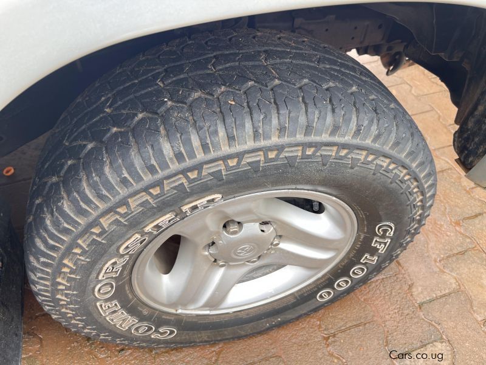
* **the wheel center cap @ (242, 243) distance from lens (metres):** 1.159
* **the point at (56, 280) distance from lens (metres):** 1.053
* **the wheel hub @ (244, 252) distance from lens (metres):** 1.188
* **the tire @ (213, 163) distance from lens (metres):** 0.974
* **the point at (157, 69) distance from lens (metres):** 1.015
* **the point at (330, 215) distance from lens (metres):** 1.198
